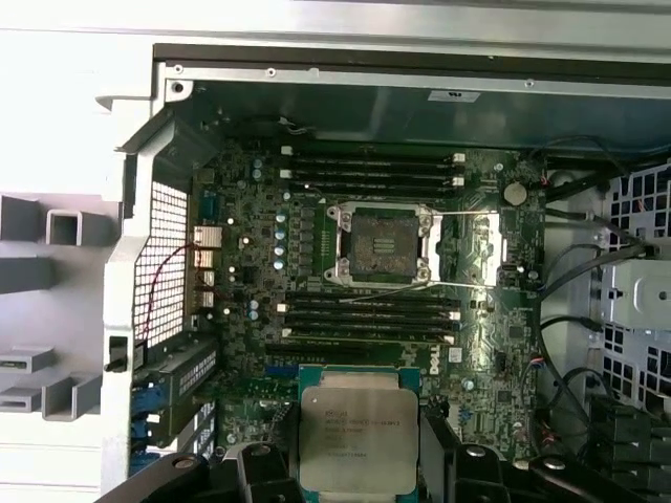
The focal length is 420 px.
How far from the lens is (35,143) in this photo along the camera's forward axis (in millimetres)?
392

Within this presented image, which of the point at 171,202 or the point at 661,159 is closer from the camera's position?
the point at 171,202

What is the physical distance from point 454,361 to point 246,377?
0.598ft

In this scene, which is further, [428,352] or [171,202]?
[428,352]

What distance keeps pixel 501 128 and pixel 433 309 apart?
0.520 feet

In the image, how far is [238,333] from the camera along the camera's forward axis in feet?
1.22

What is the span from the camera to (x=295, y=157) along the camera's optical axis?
0.36 meters

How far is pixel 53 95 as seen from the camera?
15.38 inches

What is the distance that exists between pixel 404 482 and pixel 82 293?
0.36 m

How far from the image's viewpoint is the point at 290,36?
387 millimetres

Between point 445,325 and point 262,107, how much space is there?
0.23 metres

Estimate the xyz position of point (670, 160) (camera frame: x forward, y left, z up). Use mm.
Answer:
(314, -257, 74)

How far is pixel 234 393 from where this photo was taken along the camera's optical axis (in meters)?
0.31

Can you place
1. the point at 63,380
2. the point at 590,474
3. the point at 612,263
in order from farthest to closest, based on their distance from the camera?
the point at 63,380 > the point at 612,263 > the point at 590,474

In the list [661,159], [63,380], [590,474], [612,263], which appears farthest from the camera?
[63,380]

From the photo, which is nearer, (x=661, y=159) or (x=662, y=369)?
(x=662, y=369)

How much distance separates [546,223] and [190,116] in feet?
1.05

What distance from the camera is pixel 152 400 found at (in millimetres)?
253

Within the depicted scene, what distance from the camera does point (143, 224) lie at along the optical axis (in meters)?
0.24

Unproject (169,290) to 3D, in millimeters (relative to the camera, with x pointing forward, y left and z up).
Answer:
(306, 122, -25)

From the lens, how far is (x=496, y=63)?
218 mm

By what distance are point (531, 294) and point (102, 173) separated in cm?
41.3

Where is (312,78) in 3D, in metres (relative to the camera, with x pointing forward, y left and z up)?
(0.220, 0.011, 0.095)
